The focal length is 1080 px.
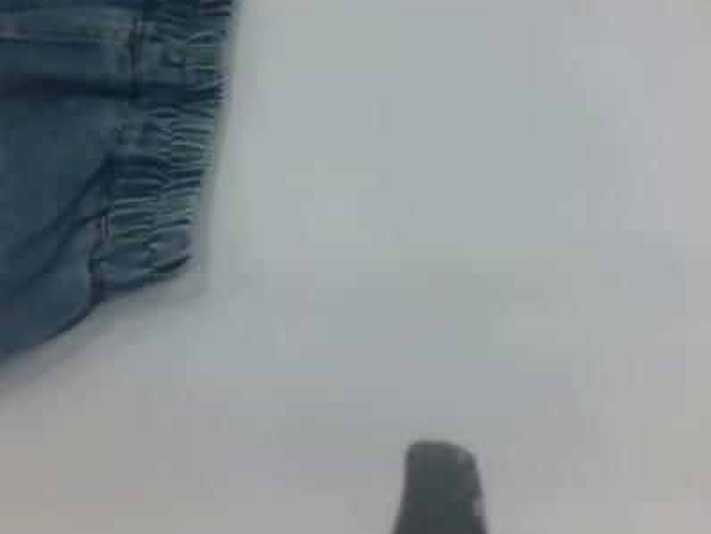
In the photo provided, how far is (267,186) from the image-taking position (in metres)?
0.479

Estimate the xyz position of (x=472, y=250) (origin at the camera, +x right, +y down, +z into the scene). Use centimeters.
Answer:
(4.9, -0.7, 45.9)

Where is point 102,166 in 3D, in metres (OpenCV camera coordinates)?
(-0.112, -0.044, 0.480)

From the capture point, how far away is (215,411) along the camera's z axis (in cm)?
42.4

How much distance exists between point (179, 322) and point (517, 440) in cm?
14.3

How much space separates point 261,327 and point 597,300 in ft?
0.450

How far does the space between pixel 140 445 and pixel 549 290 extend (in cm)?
17.5

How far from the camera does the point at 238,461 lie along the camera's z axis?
0.413 m

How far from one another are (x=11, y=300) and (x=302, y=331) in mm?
121

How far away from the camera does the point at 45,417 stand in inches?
16.73

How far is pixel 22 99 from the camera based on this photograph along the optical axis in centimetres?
50.4

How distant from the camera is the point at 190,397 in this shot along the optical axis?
42.7 cm

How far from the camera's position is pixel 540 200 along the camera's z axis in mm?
471

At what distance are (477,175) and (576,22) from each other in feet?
0.340

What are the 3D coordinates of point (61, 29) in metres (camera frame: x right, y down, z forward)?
(-0.141, -0.114, 0.517)

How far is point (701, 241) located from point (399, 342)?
0.134 m

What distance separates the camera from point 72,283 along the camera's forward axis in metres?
0.449

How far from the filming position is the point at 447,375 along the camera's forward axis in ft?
1.410
